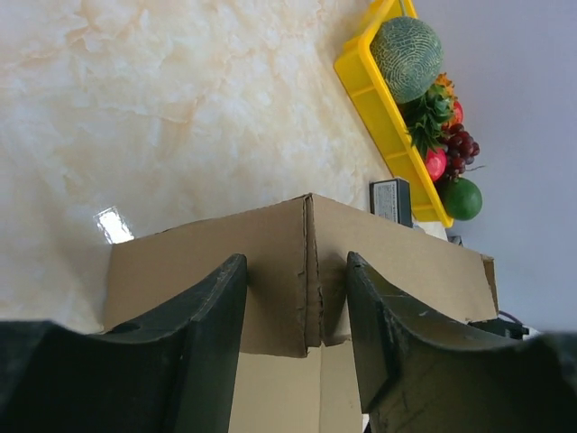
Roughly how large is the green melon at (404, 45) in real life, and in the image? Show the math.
True size ≈ 10.8 cm
Endpoints: (391, 19), (426, 88)
Apparent size = √((426 − 391)² + (88 − 19)²) = 77 px
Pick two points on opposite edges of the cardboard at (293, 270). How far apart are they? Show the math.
True size ≈ 5.7 cm
Endpoints: (279, 204), (309, 346)
Apparent size = √((309 − 279)² + (346 − 204)²) = 145 px
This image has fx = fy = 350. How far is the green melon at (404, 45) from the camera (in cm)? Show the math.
Depth = focal length × true size / apparent size = 350 × 10.8 / 77 = 49.1 cm
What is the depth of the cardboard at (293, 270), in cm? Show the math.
Depth = focal length × true size / apparent size = 350 × 5.7 / 145 = 13.8 cm
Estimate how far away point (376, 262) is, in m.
0.169
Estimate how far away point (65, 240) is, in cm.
23.2
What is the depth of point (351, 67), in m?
0.494
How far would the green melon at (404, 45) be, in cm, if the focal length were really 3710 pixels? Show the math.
Depth = focal length × true size / apparent size = 3710 × 10.8 / 77 = 520.4 cm
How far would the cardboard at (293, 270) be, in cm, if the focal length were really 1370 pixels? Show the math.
Depth = focal length × true size / apparent size = 1370 × 5.7 / 145 = 53.9 cm
